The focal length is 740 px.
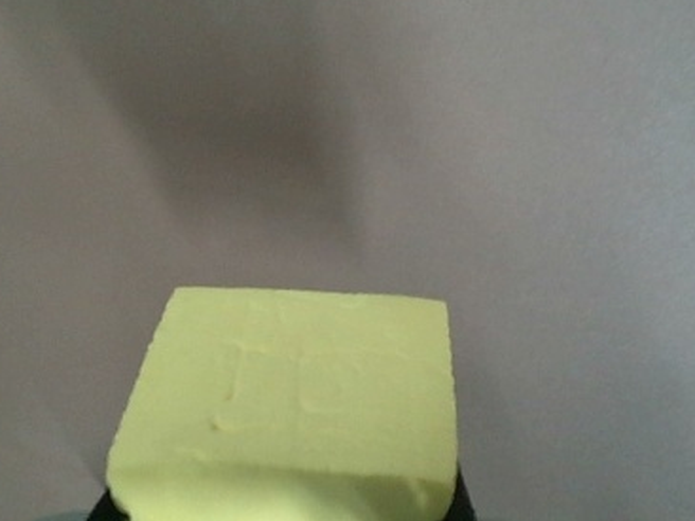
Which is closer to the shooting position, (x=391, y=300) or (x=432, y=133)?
(x=391, y=300)

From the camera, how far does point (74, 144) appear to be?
11.10 inches

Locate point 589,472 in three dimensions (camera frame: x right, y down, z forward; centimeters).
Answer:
(9.6, 8.4, 29.5)

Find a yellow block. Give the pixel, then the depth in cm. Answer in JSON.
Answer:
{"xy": [288, 474], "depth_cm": 12.2}

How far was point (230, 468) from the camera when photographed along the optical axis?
0.402ft

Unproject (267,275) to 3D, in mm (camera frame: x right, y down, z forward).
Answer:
(-31, 6, 288)

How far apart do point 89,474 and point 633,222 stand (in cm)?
26.8

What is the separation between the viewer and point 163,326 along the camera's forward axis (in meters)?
0.152

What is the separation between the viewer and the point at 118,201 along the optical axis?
11.35 inches

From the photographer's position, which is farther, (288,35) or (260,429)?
(288,35)

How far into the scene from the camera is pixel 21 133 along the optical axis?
284mm

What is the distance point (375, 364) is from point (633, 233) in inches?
5.70

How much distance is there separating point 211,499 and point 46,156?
20.5 cm

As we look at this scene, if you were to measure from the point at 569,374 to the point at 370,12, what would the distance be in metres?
0.152

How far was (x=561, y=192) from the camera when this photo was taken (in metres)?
0.251

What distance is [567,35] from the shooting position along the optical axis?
0.230m

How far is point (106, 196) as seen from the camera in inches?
11.35

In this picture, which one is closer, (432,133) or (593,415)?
(432,133)
